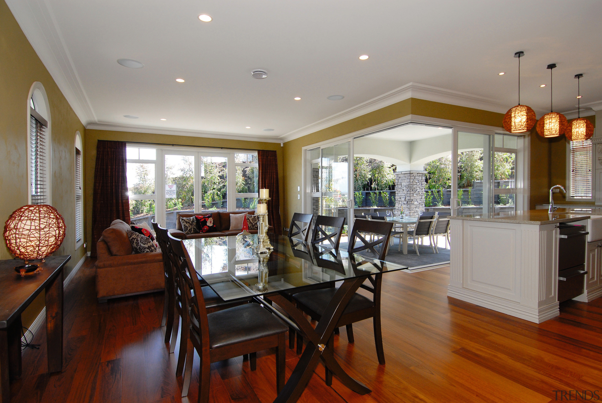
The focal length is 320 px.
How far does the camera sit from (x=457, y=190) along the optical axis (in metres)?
4.78

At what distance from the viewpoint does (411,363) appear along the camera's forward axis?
213cm

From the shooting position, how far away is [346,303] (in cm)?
174

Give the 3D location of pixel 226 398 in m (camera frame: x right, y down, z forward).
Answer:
(-0.42, 1.10, 1.79)

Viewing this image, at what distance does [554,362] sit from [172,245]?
2548 mm

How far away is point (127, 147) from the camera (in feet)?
21.5

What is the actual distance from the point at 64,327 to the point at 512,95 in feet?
19.8

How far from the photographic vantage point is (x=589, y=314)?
118 inches

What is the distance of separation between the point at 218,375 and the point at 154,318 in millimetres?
1267

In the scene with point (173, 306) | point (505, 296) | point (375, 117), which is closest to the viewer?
point (173, 306)

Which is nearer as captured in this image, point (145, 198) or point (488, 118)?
point (488, 118)

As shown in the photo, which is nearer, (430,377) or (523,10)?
(430,377)

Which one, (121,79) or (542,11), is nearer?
(542,11)

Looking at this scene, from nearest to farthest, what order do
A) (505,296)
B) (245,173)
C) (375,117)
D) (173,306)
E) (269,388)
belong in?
(269,388) → (173,306) → (505,296) → (375,117) → (245,173)

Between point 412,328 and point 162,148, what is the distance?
6.12 meters

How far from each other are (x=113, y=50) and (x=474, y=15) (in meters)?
3.22

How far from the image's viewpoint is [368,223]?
96.0 inches

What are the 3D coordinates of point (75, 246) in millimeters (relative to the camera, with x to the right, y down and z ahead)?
(-3455, 687, 4898)

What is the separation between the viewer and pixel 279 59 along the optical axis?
10.8 feet

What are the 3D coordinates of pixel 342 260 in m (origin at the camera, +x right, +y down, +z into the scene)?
(0.29, 0.42, 2.26)

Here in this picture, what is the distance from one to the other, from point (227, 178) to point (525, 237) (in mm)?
6057

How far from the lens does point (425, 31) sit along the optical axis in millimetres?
2768

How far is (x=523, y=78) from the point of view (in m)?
3.93
